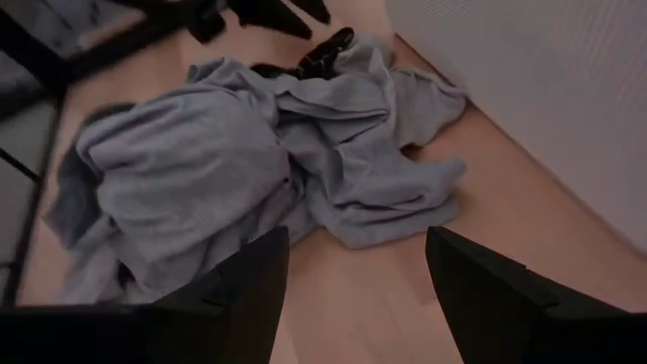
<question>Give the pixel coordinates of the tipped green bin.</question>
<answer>Not visible.</answer>
